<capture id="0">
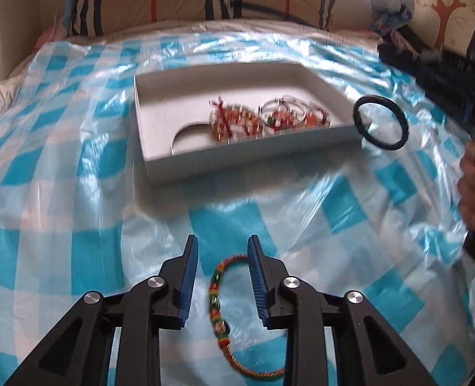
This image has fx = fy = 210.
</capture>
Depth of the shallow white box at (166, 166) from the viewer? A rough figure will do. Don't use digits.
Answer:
Sixteen centimetres.
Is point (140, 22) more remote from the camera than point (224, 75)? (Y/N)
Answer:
Y.
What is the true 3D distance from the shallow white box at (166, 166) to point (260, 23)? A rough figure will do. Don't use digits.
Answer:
Seventy-seven centimetres.
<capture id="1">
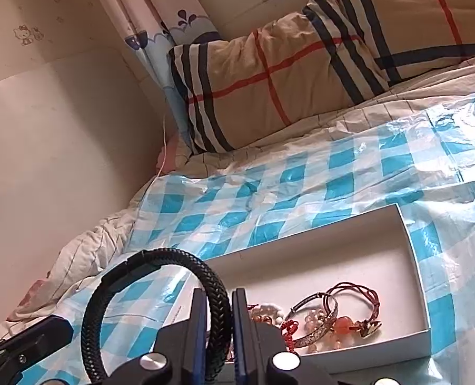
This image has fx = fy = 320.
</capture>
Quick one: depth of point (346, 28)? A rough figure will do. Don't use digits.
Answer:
Eighty centimetres.
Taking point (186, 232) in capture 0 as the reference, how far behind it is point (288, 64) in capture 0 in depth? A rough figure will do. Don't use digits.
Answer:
Seventeen centimetres.
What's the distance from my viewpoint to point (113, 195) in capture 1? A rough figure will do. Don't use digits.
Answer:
One hundred ten centimetres.
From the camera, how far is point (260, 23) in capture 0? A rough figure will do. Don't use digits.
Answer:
Sixty-two centimetres.
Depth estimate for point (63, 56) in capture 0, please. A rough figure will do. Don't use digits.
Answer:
Thirty-five centimetres.
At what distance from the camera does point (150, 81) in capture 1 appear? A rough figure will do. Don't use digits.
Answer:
One hundred thirty centimetres.
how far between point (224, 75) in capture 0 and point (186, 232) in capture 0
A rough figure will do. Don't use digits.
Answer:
Twenty-five centimetres.
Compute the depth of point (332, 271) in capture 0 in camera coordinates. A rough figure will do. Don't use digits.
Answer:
Fifteen centimetres.
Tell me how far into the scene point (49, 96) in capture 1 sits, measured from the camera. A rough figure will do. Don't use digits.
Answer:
Ninety-six centimetres.
